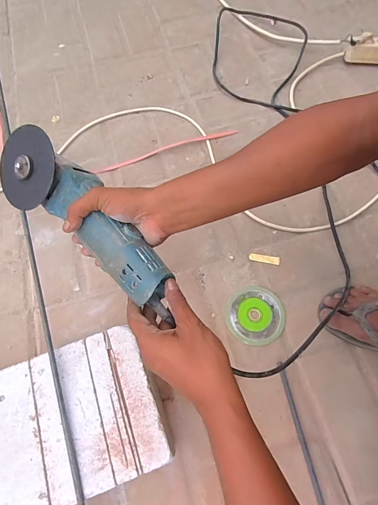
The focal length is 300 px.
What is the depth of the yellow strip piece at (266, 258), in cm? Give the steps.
Edges: (248, 256), (280, 261)
Physical span ≈ 6.1 cm
Span in pixels = √((280 - 248)² + (261 - 256)²) = 32 px
Distance = focal length · physical span / span in pixels = 300 · 6.1 / 32 = 57.2 cm
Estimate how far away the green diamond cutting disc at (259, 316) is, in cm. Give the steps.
Edges: (225, 316), (286, 316)
Physical span ≈ 10.8 cm
Span in pixels = 286 - 225 = 61 px
Distance = focal length · physical span / span in pixels = 300 · 10.8 / 61 = 53.1 cm
